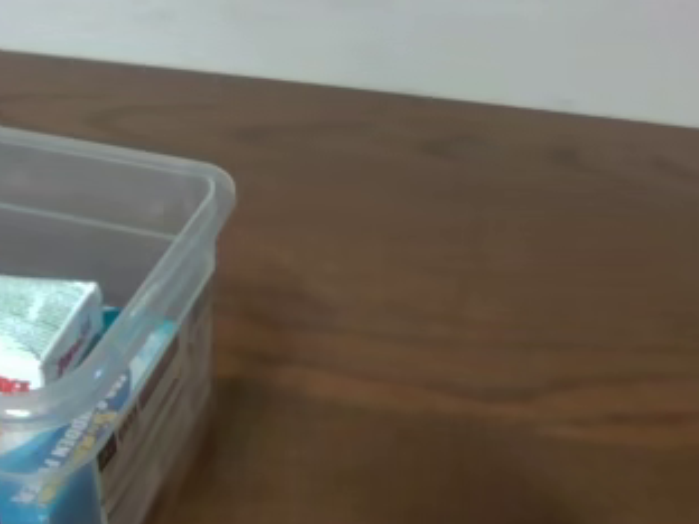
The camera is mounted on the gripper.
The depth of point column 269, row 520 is 262 millimeters.
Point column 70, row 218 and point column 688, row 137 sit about 463 millimeters from each other.
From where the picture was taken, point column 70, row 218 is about 292 millimeters away.
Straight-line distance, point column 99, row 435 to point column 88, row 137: 329 millimeters.
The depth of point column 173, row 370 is 254 millimeters.
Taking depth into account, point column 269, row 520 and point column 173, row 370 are 65 millimeters apart.
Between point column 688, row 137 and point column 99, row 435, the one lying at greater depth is point column 688, row 137.
